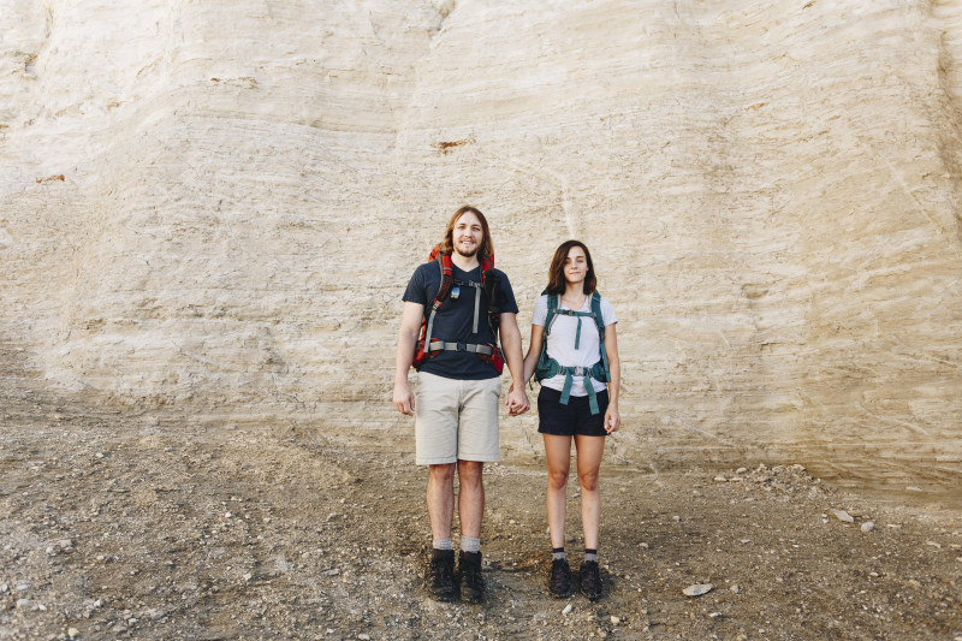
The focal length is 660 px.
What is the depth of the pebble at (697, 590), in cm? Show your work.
Endpoints: (682, 592), (712, 588)
Physical size ~ 20.5 cm
Size in pixels = sqrt((712 - 682)**2 + (592 - 588)**2) = 30 px
Depth = focal length * physical size / size in pixels = 660 * 20.5 / 30 = 451.0 cm
